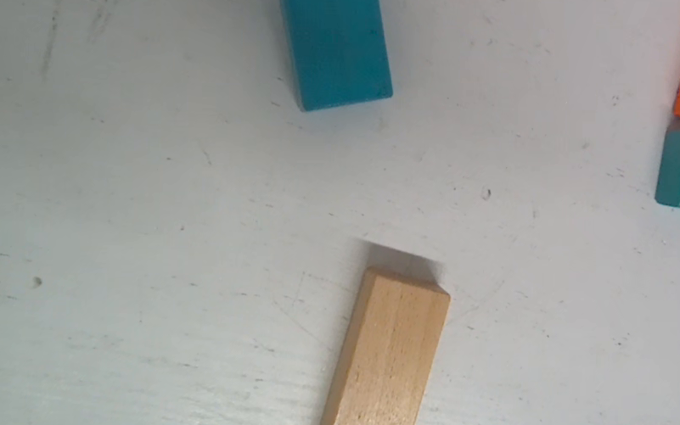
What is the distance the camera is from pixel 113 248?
19.0 centimetres

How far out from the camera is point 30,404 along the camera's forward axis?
19.3cm

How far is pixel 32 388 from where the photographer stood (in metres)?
0.19

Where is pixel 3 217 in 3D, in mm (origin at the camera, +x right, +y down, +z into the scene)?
(-93, 1, 185)

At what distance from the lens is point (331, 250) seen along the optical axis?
0.20 m

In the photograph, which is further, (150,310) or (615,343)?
(615,343)

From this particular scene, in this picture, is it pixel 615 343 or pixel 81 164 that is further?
pixel 615 343

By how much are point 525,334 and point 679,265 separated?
3.01 inches

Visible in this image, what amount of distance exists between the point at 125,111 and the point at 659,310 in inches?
8.38

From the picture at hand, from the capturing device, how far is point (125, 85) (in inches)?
7.26

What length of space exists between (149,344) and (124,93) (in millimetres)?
73

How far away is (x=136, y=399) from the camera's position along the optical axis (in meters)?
0.20

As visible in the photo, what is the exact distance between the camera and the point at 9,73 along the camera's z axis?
0.18 meters

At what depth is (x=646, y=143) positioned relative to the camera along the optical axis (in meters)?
0.21

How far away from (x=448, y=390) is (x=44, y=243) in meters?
0.14

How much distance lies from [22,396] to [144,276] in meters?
0.05

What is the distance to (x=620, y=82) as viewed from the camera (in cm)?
20.7

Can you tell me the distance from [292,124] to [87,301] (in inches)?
3.11

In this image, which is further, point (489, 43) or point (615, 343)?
point (615, 343)

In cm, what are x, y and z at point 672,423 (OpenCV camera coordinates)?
(14.9, 8.9, 23.2)

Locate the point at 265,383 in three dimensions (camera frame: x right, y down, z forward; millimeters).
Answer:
(-23, 54, 203)
